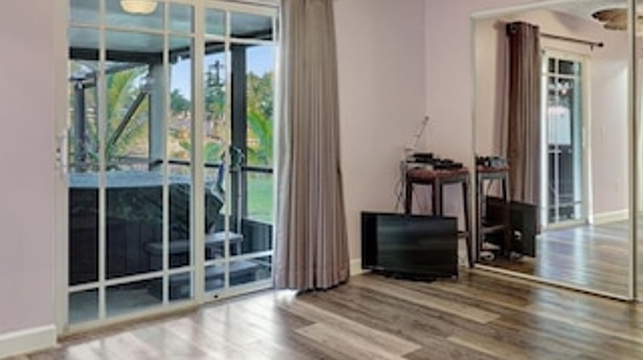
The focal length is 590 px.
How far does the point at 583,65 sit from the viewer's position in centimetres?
434

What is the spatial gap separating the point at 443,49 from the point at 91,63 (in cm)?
300

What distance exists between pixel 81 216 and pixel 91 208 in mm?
72

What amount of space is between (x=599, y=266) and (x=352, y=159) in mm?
1976

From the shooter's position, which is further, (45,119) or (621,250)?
(621,250)

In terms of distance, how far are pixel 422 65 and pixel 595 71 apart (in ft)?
4.77

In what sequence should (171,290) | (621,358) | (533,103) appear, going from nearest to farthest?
(621,358), (171,290), (533,103)

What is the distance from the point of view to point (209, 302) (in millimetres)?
4042

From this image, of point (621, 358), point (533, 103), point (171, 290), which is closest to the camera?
point (621, 358)

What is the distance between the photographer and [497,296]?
418 cm

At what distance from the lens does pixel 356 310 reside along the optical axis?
388cm

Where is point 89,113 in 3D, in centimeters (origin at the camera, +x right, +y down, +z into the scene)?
(-138, -40, 342)

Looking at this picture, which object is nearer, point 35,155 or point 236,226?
point 35,155

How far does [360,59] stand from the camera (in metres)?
4.73

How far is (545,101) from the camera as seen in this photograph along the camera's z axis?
464cm

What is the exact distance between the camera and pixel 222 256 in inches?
164

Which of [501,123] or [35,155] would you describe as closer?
[35,155]

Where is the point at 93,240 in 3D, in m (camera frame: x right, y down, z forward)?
(-1.37, 0.35, 3.52)

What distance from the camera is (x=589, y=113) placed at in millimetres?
4400

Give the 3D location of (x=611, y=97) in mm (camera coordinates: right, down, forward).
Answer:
(2076, -600, 4225)

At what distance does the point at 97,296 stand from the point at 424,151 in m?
2.99

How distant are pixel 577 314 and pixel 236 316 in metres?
2.15

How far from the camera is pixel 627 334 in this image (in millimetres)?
3465
